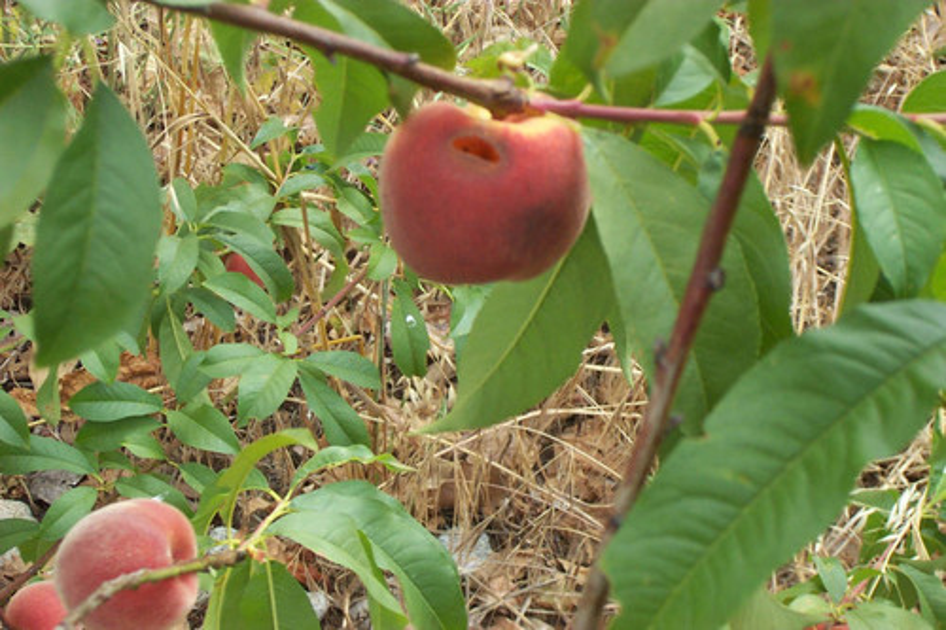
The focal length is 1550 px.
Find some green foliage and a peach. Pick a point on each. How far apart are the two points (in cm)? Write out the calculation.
Green foliage: at (95, 235), depth ≈ 45.5 cm
Peach: at (483, 193), depth ≈ 48.6 cm
Gap across the image ≈ 11.5 cm
Depth gap = 48.6 − 45.5 = 3.1 cm
Total distance = √(gap across the image² + depth gap²) = √(11.5² + 3.1²) = 11.9 cm
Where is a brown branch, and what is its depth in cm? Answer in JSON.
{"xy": [683, 339], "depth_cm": 43.6}
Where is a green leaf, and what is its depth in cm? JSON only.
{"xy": [665, 267], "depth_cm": 48.4}
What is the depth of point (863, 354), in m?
0.45
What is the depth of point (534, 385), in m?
0.58
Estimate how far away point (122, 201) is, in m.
0.46
